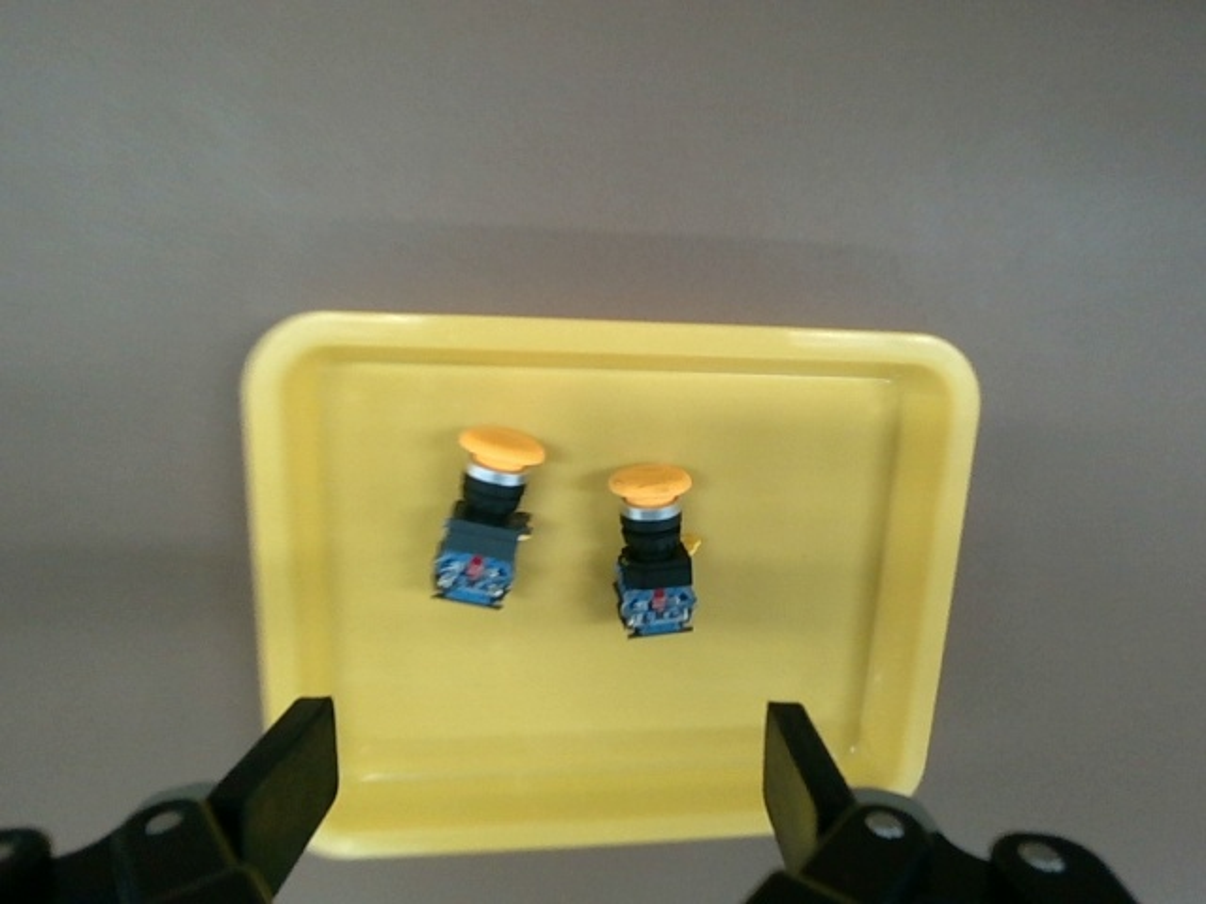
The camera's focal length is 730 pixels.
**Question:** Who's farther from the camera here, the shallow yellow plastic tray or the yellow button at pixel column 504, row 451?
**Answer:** the shallow yellow plastic tray

